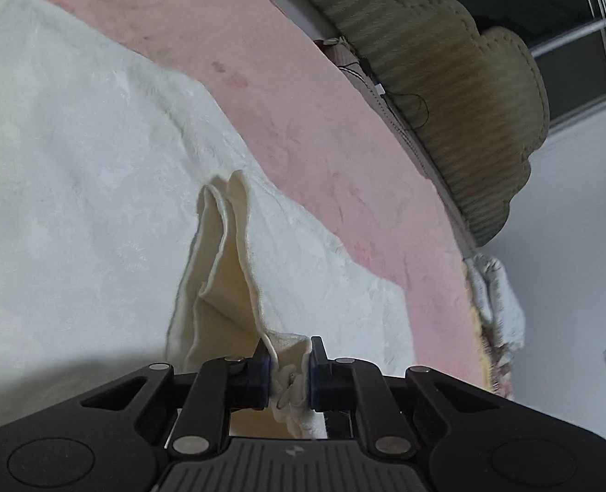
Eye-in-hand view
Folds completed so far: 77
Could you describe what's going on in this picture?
A black gripper is pinching a fold of white cloth that lies over a pink-covered bed. The view is tilted, with a padded olive-brown headboard at the top and a pale wall to the right. A bundle of patterned fabric sits near the far edge of the bed.
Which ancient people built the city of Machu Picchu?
Machu Picchu was built by the Inca in the fifteenth century.
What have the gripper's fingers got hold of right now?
A fold of white cloth
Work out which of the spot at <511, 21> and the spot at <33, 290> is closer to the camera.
The spot at <33, 290>
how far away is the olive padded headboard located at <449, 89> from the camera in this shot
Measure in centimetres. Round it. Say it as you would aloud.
One hundred forty-four centimetres
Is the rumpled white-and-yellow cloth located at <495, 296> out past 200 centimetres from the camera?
Nope
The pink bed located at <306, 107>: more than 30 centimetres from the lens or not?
Yep
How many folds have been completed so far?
77 folds
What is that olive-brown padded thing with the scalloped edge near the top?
A headboard
